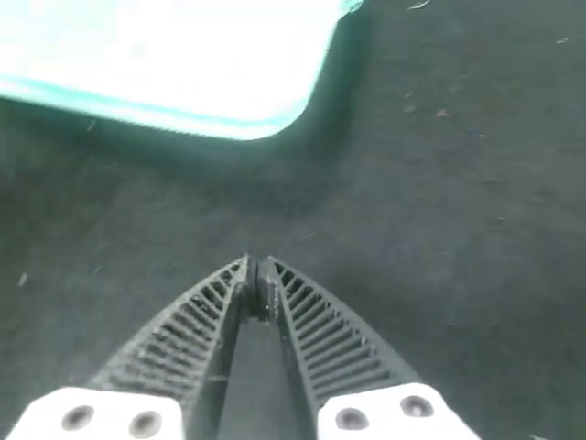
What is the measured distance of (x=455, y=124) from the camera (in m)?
0.20

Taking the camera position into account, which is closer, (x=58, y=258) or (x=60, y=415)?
(x=60, y=415)

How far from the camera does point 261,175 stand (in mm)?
184

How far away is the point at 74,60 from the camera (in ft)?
0.65

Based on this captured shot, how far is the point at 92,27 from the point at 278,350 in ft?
0.58

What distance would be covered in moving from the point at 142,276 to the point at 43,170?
0.213 ft

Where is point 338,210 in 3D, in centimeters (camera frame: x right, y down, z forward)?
(2.2, -0.2, 18.0)

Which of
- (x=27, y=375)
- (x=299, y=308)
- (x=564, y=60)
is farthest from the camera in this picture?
(x=564, y=60)

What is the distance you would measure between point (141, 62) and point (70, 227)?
0.281 ft

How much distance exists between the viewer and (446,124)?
0.20 metres

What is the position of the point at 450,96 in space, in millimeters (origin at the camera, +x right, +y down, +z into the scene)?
(80, -58, 207)

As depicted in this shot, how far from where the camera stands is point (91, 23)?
0.21 meters

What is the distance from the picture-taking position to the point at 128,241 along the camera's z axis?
17.0 cm

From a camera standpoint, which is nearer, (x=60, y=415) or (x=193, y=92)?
(x=60, y=415)

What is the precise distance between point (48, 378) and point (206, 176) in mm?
97

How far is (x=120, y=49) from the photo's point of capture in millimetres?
203

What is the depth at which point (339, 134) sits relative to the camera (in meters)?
0.20
